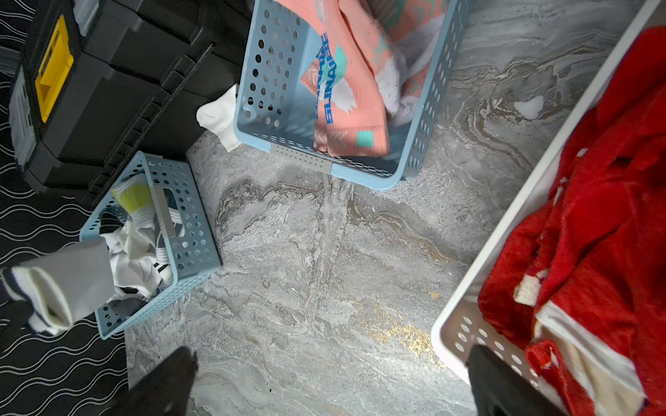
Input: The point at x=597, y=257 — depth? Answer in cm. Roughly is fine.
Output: The depth is 18 centimeters.
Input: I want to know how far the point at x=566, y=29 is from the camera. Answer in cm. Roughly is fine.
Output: Roughly 23 centimeters from the viewpoint.
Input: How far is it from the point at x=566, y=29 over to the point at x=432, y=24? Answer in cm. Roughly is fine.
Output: I get 11 centimeters.
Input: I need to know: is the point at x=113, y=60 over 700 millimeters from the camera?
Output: no
